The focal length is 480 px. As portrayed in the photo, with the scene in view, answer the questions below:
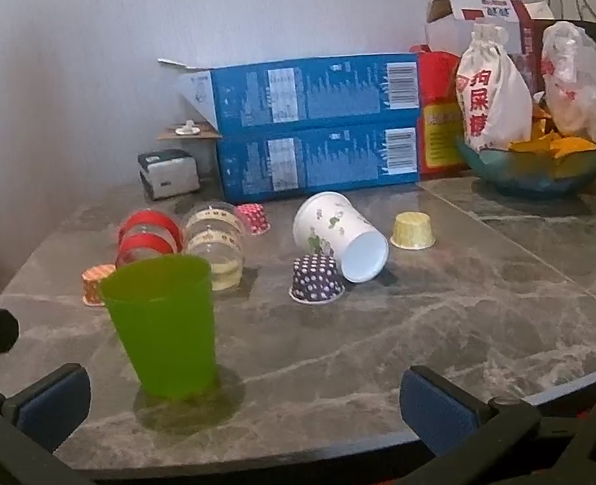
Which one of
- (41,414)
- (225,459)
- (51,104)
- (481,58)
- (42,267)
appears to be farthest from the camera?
(51,104)

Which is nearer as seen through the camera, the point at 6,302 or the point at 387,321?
the point at 387,321

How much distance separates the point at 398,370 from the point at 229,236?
8.19 inches

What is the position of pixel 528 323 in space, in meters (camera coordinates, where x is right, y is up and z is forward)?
(0.184, -0.062, 0.354)

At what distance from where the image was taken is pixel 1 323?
6.51 inches

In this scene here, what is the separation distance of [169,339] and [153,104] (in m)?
0.702

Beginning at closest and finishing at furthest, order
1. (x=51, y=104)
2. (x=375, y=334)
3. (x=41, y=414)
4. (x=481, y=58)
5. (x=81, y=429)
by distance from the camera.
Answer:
(x=41, y=414) < (x=81, y=429) < (x=375, y=334) < (x=481, y=58) < (x=51, y=104)

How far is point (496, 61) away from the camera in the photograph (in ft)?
1.999

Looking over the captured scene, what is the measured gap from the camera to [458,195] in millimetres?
667

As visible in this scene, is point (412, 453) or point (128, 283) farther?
point (128, 283)

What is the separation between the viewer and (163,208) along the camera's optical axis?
2.457 ft

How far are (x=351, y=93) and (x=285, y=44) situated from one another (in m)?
0.281

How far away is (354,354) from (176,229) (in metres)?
0.243

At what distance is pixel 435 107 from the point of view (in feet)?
2.397

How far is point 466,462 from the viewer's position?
7.0 centimetres

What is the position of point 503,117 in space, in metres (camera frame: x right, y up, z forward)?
(0.278, 0.166, 0.601)

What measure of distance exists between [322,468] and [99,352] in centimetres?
21.4

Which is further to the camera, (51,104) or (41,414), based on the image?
(51,104)

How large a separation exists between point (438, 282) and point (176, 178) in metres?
0.512

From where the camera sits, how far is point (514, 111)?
23.77 inches

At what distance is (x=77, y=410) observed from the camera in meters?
0.111

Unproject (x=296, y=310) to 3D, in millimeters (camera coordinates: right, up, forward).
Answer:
(-1, -58, 414)

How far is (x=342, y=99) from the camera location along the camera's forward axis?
0.690 m
